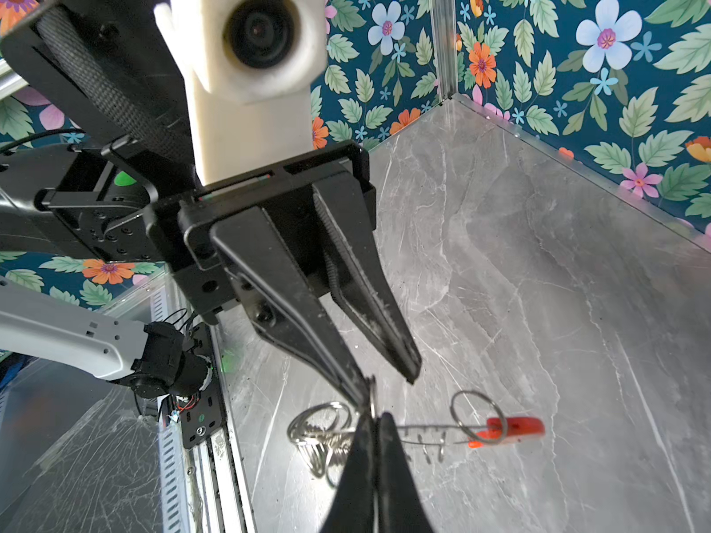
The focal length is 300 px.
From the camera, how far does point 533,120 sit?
57.8 centimetres

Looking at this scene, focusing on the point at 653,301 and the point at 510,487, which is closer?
the point at 510,487

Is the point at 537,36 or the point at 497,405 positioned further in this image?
the point at 537,36

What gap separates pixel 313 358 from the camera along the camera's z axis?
0.391 ft

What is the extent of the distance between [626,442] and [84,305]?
1.014 meters

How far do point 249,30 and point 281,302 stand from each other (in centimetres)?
7.6

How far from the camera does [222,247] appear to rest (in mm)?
110

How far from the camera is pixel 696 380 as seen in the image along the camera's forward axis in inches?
12.83

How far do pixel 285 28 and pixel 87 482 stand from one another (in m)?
0.725

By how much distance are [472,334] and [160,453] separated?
1.730 ft

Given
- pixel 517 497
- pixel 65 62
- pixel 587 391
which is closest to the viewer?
pixel 65 62

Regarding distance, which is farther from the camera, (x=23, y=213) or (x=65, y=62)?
(x=23, y=213)

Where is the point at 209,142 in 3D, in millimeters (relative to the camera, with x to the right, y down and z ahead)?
(-56, -45, 118)

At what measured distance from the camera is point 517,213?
0.504 metres

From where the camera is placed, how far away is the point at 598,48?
1.338 ft

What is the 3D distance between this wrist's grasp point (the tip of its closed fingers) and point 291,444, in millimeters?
417

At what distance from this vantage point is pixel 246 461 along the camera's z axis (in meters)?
0.462

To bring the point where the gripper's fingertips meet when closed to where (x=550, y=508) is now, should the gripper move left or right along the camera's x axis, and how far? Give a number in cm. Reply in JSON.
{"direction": "right", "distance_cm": 20.8}

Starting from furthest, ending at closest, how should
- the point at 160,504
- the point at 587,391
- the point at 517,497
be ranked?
the point at 160,504
the point at 587,391
the point at 517,497

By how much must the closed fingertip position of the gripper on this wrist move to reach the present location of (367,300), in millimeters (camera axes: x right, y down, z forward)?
(0, -36, 17)

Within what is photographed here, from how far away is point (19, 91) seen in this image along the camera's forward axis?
469 mm

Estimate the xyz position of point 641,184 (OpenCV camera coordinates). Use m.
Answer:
(0.462, -0.125, 0.451)

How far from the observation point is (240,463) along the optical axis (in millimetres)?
464

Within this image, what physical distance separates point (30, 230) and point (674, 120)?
66.8cm

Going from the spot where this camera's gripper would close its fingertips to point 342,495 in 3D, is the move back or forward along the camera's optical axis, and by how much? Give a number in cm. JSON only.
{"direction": "back", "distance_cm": 3.1}

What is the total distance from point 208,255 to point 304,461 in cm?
40.6

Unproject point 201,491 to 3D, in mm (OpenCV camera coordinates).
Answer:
(-222, 307, 461)
